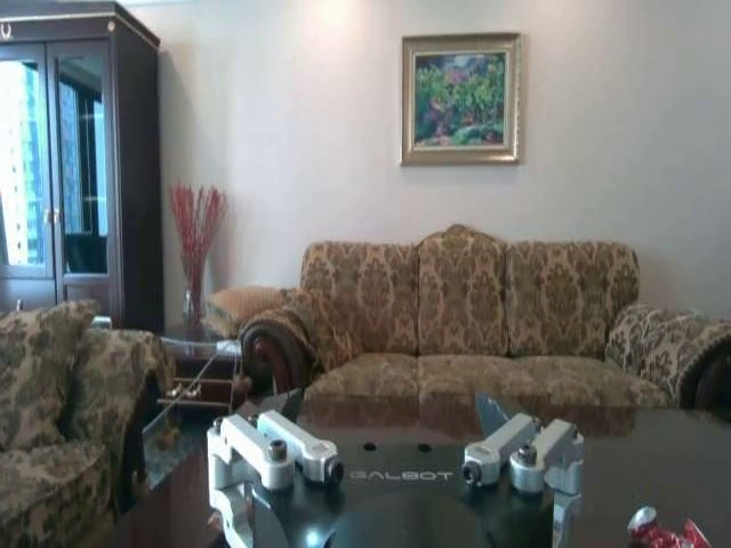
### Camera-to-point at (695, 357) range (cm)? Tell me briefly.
The depth is 158 centimetres.

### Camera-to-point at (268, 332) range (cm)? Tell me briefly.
The depth is 181 centimetres.

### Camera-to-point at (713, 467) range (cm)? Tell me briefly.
The depth is 91 centimetres.

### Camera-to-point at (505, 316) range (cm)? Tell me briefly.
The depth is 229 centimetres.

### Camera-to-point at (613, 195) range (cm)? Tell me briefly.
The depth is 252 centimetres.

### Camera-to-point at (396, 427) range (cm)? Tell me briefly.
The depth is 115 centimetres.

